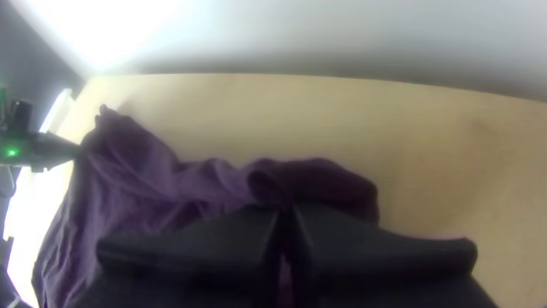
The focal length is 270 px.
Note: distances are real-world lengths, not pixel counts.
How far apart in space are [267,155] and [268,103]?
0.214 feet

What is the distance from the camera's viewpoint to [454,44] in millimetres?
267

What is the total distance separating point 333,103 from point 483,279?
8.22 inches

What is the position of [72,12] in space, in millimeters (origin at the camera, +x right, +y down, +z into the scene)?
(-617, -400, 557)

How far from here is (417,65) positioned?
0.329 m

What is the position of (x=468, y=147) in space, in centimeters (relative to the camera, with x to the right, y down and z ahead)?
(16.0, -0.2, 17.9)

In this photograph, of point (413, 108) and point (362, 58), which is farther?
point (362, 58)

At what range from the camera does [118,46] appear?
643mm

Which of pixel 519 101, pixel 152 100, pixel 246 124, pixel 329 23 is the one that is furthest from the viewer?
pixel 152 100

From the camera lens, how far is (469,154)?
0.581 ft

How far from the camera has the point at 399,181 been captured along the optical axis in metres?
0.196

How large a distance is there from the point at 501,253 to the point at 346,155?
0.512ft

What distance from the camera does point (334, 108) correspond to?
9.98 inches

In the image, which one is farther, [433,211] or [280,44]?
[280,44]

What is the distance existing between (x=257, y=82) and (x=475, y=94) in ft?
0.794

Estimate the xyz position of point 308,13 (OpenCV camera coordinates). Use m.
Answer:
(0.046, -0.193, 0.334)

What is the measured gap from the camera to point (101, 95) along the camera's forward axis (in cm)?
52.6

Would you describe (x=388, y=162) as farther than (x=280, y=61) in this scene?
No

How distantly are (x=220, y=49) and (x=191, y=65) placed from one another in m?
0.135

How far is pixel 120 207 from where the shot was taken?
0.291m

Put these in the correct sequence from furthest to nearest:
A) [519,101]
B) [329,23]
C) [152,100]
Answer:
[152,100], [329,23], [519,101]

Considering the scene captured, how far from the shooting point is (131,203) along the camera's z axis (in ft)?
0.939

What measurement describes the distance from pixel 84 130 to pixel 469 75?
72.3 centimetres
